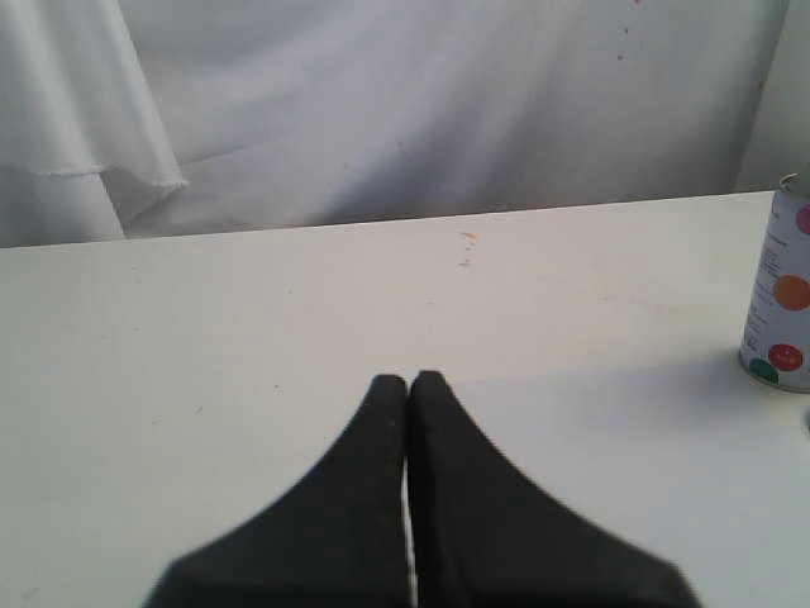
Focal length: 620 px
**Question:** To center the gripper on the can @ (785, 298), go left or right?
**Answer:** right

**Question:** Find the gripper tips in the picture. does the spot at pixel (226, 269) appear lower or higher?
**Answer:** higher

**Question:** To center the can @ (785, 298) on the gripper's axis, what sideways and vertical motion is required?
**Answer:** right 23.9 centimetres, down 8.0 centimetres

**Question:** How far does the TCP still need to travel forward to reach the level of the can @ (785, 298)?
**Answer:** about 26.5 centimetres

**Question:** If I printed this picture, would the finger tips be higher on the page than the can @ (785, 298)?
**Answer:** no

